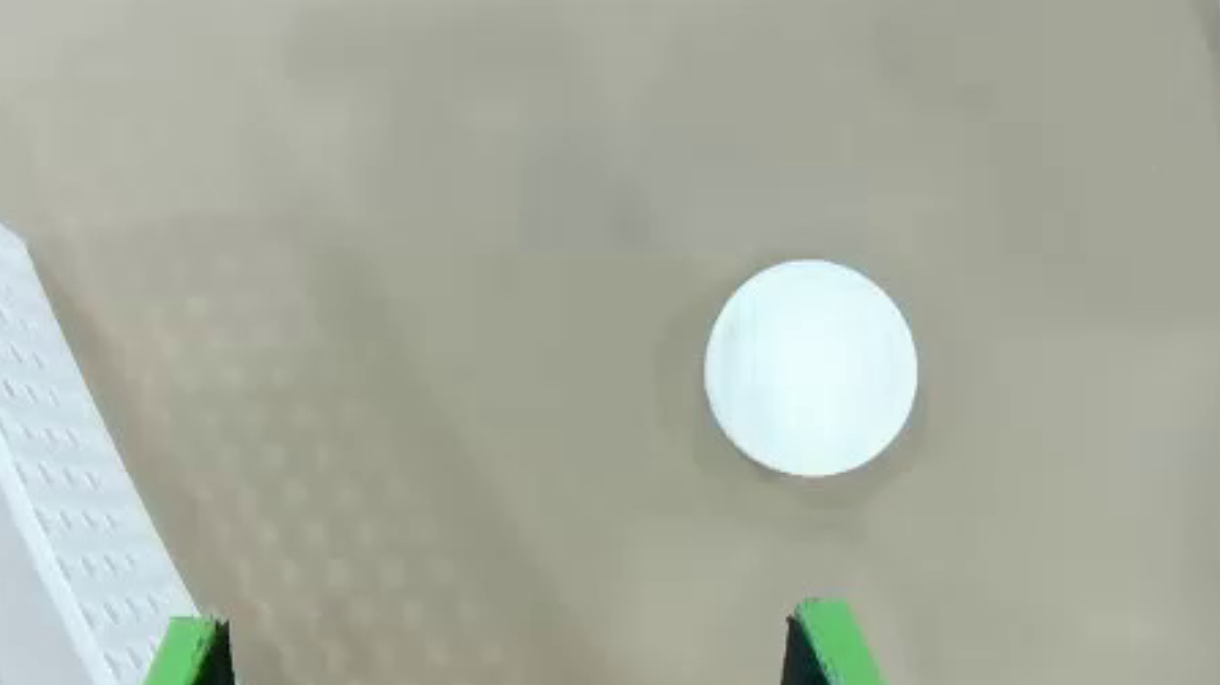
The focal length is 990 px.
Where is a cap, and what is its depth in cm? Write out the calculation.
Location: (811, 372)
Edges: (811, 260), (811, 476)
Size in pixels = 476 - 260 = 216 px
True size ≈ 5.4 cm
Depth = focal length * true size / size in pixels = 990 * 5.4 / 216 = 24.8 cm
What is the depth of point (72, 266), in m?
0.270
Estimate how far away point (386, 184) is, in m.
0.263
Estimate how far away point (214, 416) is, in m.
0.260
